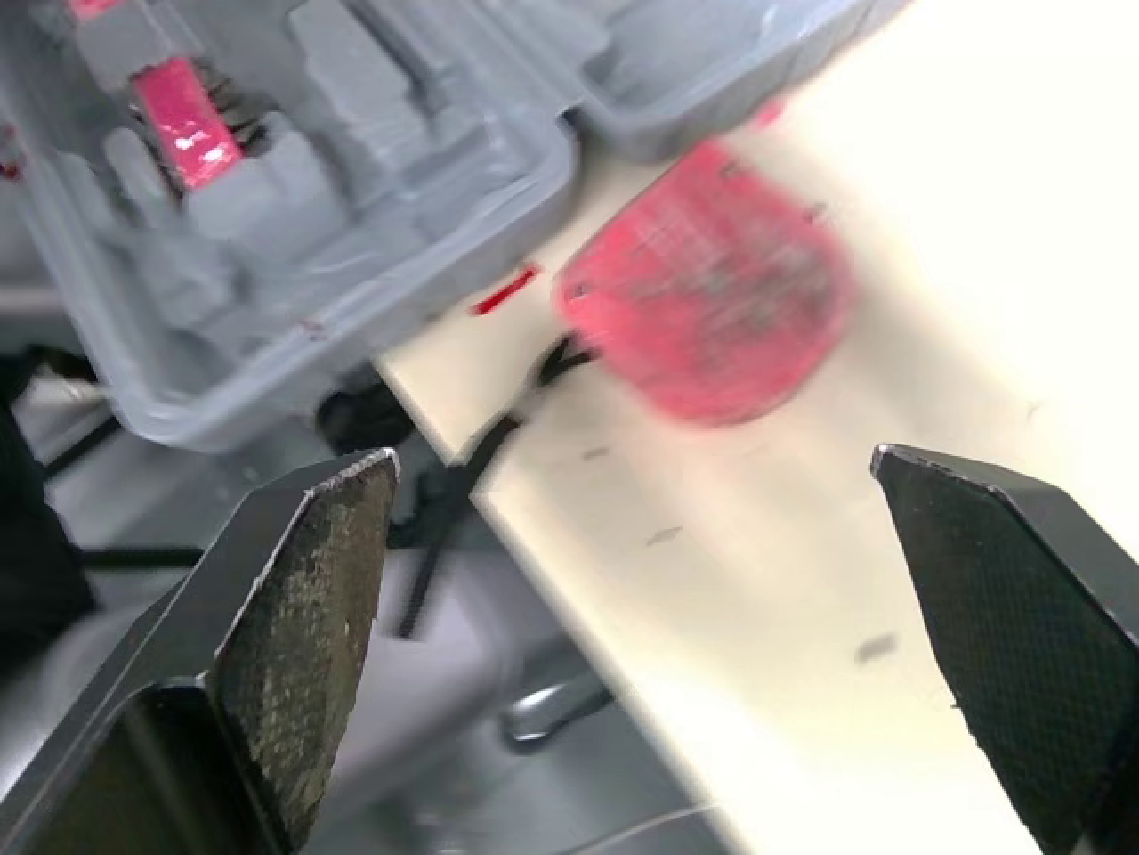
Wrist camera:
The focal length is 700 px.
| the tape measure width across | 0.058 metres |
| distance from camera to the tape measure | 0.155 metres |
